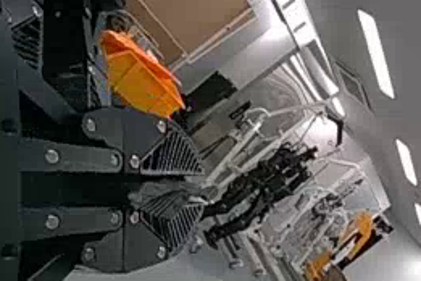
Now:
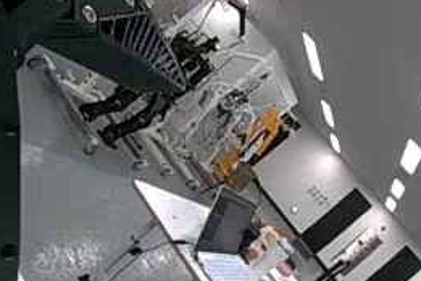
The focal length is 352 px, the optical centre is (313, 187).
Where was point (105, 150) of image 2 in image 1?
[207, 250]
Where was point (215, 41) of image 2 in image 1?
[314, 150]
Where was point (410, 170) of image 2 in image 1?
out of view
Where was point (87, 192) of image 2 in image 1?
out of view
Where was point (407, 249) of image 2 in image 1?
out of view
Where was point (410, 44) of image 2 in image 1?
out of view
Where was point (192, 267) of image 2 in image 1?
out of view
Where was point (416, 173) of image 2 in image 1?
out of view
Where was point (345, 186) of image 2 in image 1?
out of view
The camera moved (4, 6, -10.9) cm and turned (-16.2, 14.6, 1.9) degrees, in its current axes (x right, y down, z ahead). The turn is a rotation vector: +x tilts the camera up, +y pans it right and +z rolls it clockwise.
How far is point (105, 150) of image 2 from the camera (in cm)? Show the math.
In image 1: (207, 250)
Lens distortion: small
With the camera's turn undone = (207, 250) rotated by (16.2, -14.6, -1.9) degrees = (101, 156)
Disparity in y = 156 - 150 = 6 px, too small to triangulate
Estimated depth ≈ 303.8 cm
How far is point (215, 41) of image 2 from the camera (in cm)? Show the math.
In image 1: (314, 150)
Lens distortion: small
With the camera's turn undone = (314, 150) rotated by (16.2, -14.6, -1.9) degrees = (215, 41)
Disparity in x = 215 - 215 = 0 px, too small to triangulate
Estimated depth ≈ 317.8 cm
